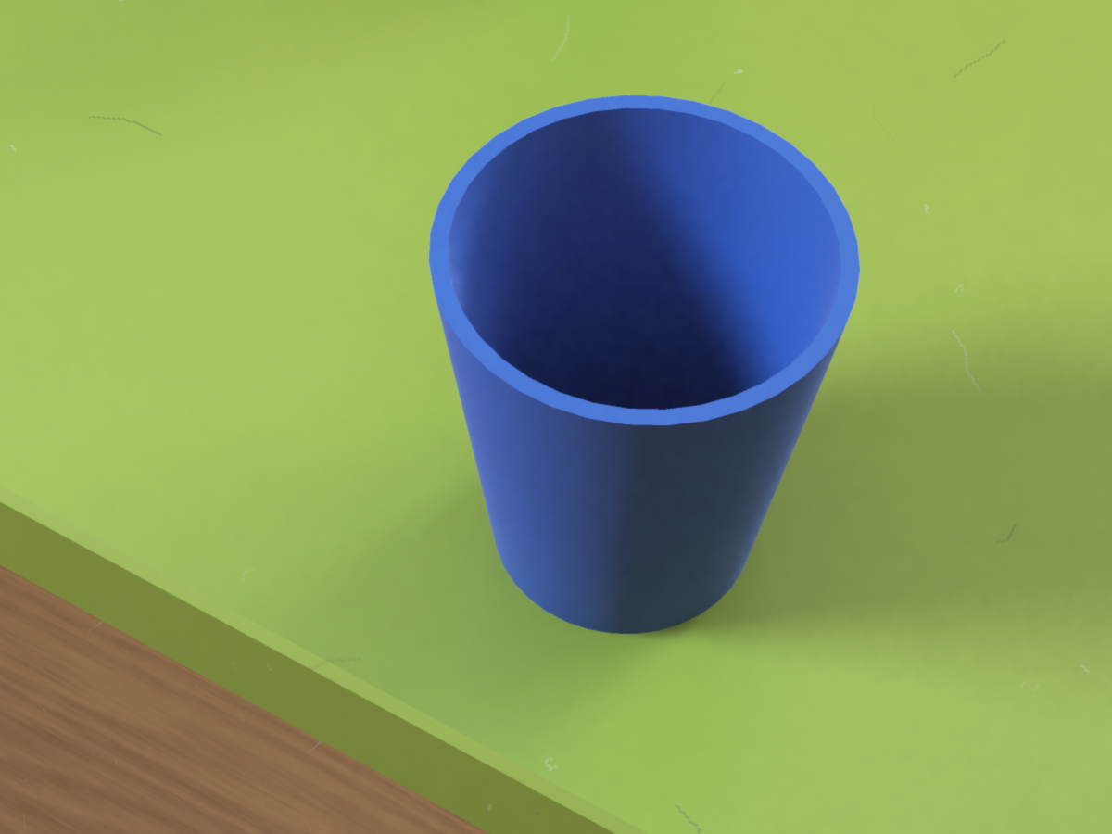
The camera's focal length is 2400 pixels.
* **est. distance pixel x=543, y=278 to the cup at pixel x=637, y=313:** 2.2 cm
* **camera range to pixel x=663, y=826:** 40.9 cm
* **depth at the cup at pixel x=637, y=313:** 43.5 cm
